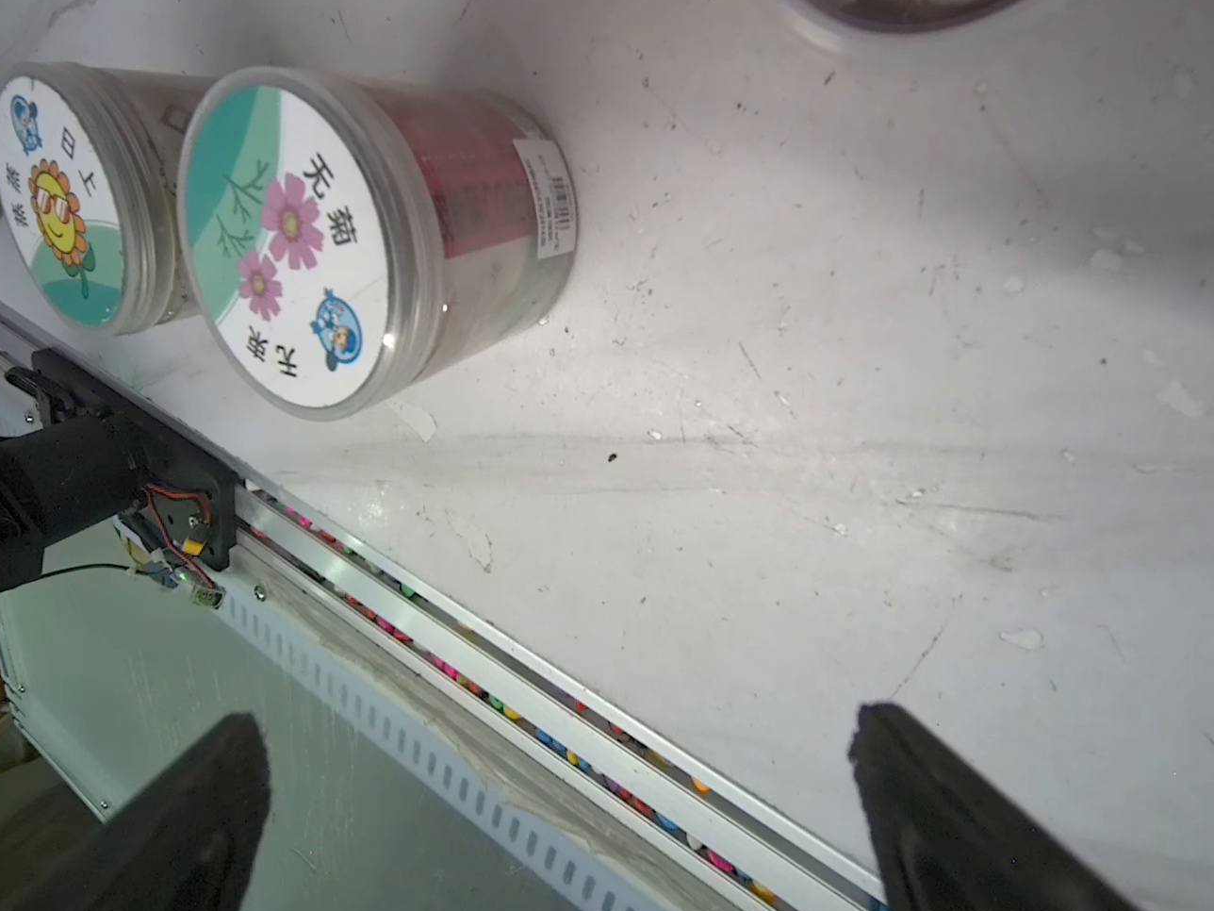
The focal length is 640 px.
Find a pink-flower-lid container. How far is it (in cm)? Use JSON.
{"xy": [373, 208], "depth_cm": 14.2}
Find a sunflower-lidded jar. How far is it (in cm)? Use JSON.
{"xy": [90, 129], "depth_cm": 19.0}
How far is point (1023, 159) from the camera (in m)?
0.153
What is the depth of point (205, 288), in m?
0.181
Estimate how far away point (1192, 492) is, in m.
0.155
